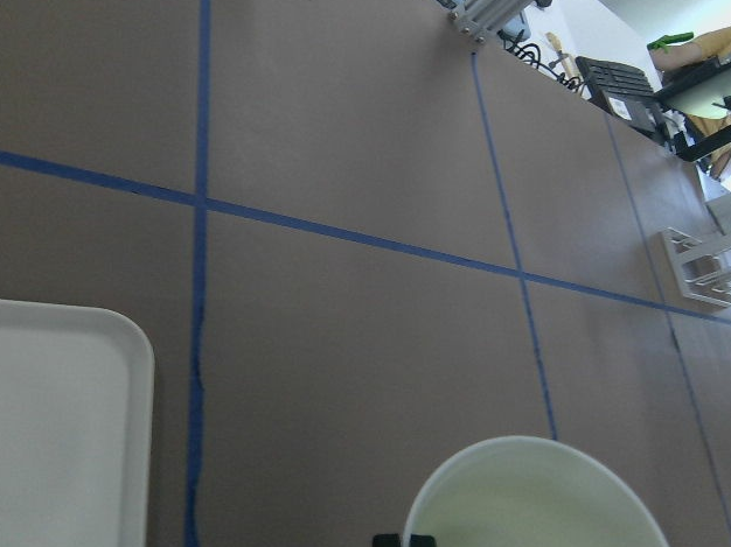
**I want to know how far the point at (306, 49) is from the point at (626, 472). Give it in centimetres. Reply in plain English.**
Between the point at (306, 49) and the point at (626, 472), the distance is 60.5 centimeters.

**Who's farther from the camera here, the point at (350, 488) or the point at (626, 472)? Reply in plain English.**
When the point at (350, 488) and the point at (626, 472) are compared by camera distance, the farther is the point at (626, 472).

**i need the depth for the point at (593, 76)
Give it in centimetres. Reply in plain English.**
The range from the camera to the point at (593, 76) is 132.3 centimeters.

